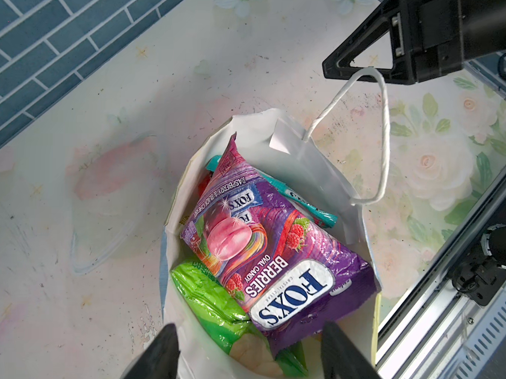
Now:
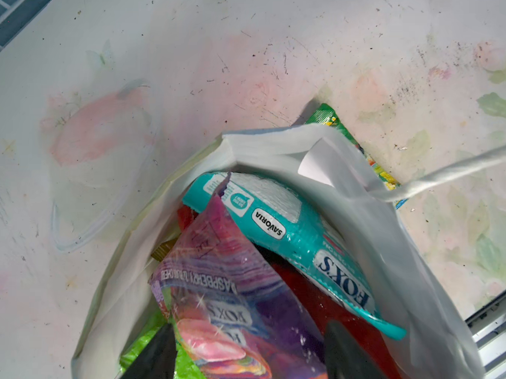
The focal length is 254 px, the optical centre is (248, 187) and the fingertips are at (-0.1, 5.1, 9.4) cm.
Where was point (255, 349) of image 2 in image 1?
[256, 219]
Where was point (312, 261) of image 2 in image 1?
[283, 191]
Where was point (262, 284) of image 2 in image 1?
[256, 176]
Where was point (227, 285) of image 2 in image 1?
[239, 181]
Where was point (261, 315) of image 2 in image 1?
[258, 190]
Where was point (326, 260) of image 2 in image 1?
[291, 193]
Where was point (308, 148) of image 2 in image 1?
[272, 131]
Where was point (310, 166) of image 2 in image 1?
[275, 142]
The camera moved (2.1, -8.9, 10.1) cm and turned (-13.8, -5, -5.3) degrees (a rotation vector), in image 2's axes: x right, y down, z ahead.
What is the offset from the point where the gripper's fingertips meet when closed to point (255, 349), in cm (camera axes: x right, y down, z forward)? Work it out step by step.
In image 1: (256, 219)
Lens distortion: small
Without the rotation = (256, 219) rotated by (13.8, 5, 5.3) degrees = (278, 159)
Shift in y = 159 - 349 = -190 px
Pixels from centre = 159 - 187 = -28 px
Depth = (focal length × move down - pixels from centre × move ahead) / shift = (254 × (-8.9) - (-28) × 10.1) / (-190) = (-2260.6 - (-282.8)) / (-190) = -1977.8 / (-190) = 10.4 cm
Right of the camera ≈ 0.3 cm
Down from the camera ≈ 6.2 cm
Offset = (right, down, depth) - fingertips = (0.3, 6.2, 10.4) - (-0.1, 5.1, 9.4) = (0.4, 1.1, 1.0) cm
If I closed now, would that point be between the fingertips? maybe
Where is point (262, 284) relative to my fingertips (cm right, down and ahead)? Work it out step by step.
In image 1: (256, 176)
Lens distortion: small
Without the rotation = (256, 176) rotated by (13.8, 5, 5.3) degrees = (283, 114)
Shift in y = 114 - 284 = -170 px
Pixels from centre = 114 - 187 = -73 px
Depth = (focal length × move down - pixels from centre × move ahead) / shift = (254 × (-8.9) - (-73) × 10.1) / (-170) = (-2260.6 - (-737.3)) / (-170) = -1523.3 / (-170) = 9.0 cm
Right of the camera ≈ 0.5 cm
Down from the camera ≈ 3.2 cm
Offset = (right, down, depth) - fingertips = (0.5, 3.2, 9.0) - (-0.1, 5.1, 9.4) = (0.6, -1.9, -0.4) cm
If I closed now, would that point be between the fingertips? no
